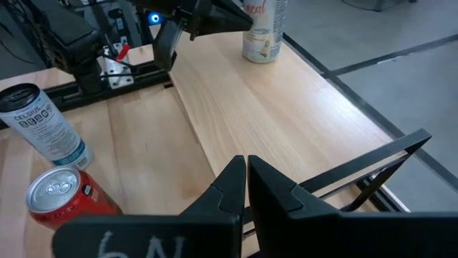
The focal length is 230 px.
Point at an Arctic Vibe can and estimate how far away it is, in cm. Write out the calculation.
Location: (31, 114)
Endpoints: (31, 143), (59, 111)
Size in pixels = sqrt((59 - 31)**2 + (143 - 111)**2) = 43 px
True size ~ 5.7 cm
Distance = focal length * true size / size in pixels = 230 * 5.7 / 43 = 30.5 cm
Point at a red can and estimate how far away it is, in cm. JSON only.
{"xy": [66, 196], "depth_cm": 24.4}
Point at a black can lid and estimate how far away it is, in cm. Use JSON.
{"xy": [18, 96], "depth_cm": 29.7}
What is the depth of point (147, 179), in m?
0.390
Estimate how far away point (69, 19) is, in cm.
40.7
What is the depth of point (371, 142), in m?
0.251
